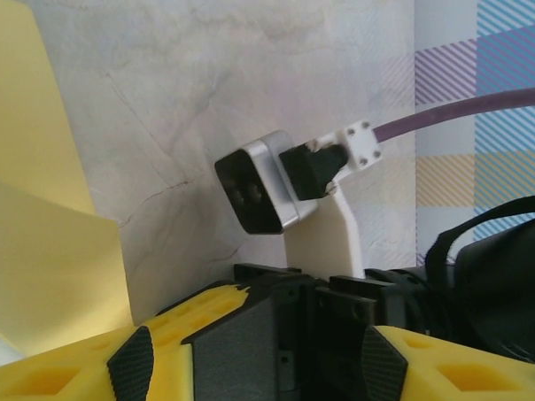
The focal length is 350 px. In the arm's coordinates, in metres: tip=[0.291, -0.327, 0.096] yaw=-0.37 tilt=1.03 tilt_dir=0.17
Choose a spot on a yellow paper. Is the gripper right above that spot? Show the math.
Yellow paper: at (50, 288)
Where the gripper would land: (98, 303)
Gap right in the picture ≈ -0.018 m
Gap up in the picture ≈ 0.009 m
Picture right, in the arm's axes = (cos(yaw), sin(yaw)) = (cos(-0.37), sin(-0.37)) = (0.932, -0.362)
Picture up, in the arm's axes = (-sin(yaw), cos(yaw)) = (0.362, 0.932)
Move = gap right × picture right + gap up × picture up = -0.018 × (0.932, -0.362) + 0.009 × (0.362, 0.932) = (-0.014, 0.015) m
Goal = tip + move = (0.291, -0.327) + (-0.014, 0.015) = (0.277, -0.312) m
Distance to move = √((-0.014)² + 0.015²) = 0.021 m
Lined up (within 0.02 m)? 0.021 ≥ 0.02, so no
